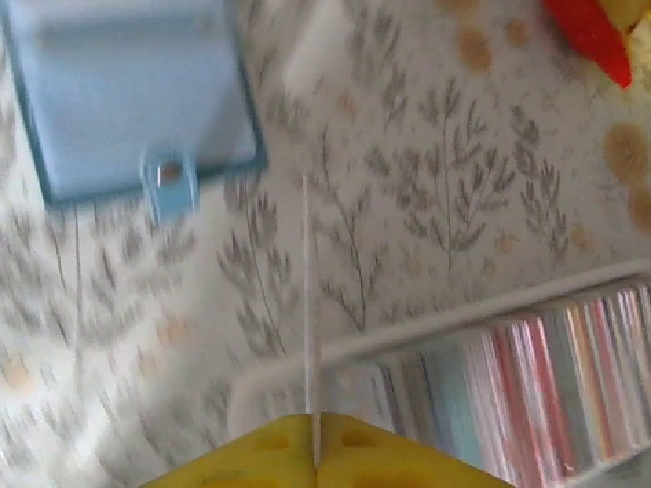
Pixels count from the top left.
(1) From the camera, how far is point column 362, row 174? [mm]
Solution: 293 mm.
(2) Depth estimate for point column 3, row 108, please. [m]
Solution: 0.223 m.
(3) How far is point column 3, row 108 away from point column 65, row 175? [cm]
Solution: 3.9 cm.
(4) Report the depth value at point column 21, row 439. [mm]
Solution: 221 mm.
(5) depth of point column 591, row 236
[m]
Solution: 0.361 m.
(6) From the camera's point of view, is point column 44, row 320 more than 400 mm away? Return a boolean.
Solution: False
